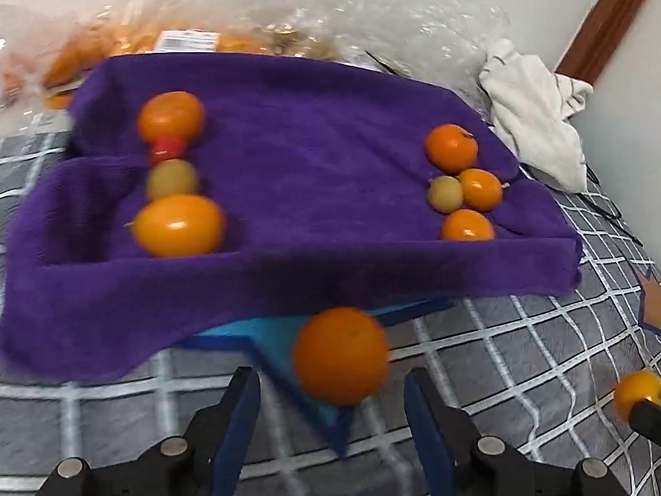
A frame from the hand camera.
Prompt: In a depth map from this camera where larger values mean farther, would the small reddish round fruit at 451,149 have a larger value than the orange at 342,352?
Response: yes

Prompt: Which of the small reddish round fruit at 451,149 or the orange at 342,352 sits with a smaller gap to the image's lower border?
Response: the orange

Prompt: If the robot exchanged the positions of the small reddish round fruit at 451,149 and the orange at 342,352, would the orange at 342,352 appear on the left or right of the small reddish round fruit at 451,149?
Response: right

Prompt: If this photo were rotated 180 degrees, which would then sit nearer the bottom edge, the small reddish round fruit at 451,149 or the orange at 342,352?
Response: the small reddish round fruit

